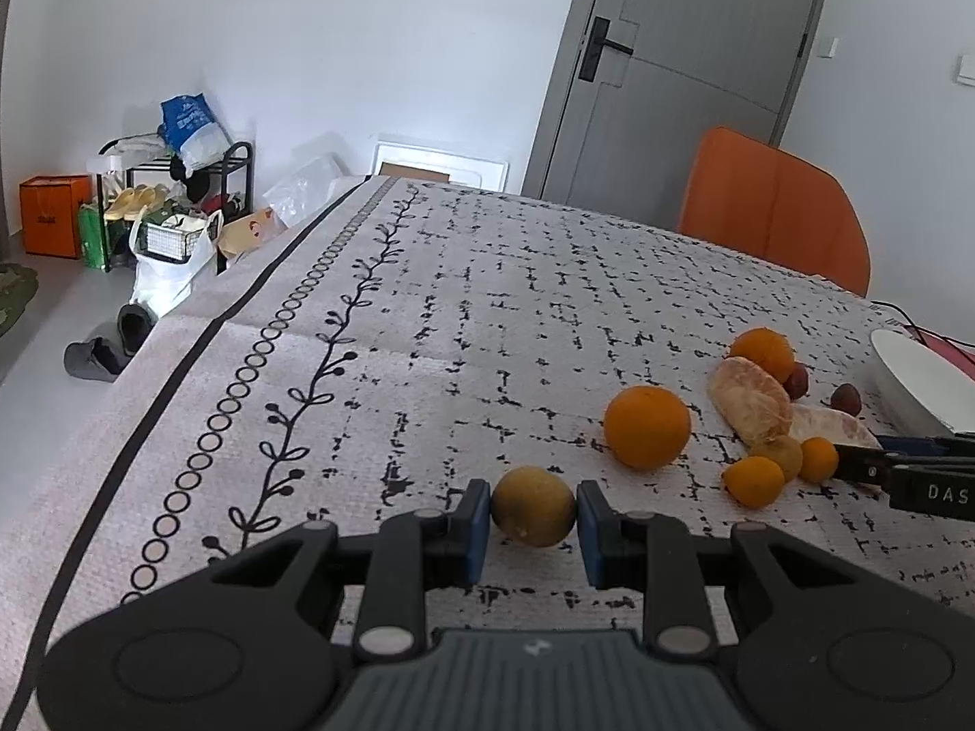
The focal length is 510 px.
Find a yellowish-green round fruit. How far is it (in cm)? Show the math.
Location: (533, 505)
Edges: (517, 540), (551, 473)
Span in the image = sqrt((551 - 517)**2 + (540 - 473)**2) = 75 px
Actual span ~ 2.2 cm
Distance = focal length * actual span / span in the image = 510 * 2.2 / 75 = 15.0 cm
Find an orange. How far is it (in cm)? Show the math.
Location: (647, 427)
Edges: (606, 408), (685, 447)
Span in the image = sqrt((685 - 606)**2 + (447 - 408)**2) = 88 px
Actual span ~ 3.8 cm
Distance = focal length * actual span / span in the image = 510 * 3.8 / 88 = 22.0 cm
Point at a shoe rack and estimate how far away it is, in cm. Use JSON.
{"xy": [180, 189], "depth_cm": 139.4}
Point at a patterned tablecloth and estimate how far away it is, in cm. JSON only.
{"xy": [405, 326], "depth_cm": 26.6}
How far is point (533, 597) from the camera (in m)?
0.154
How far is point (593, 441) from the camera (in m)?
0.232
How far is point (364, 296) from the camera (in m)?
0.281
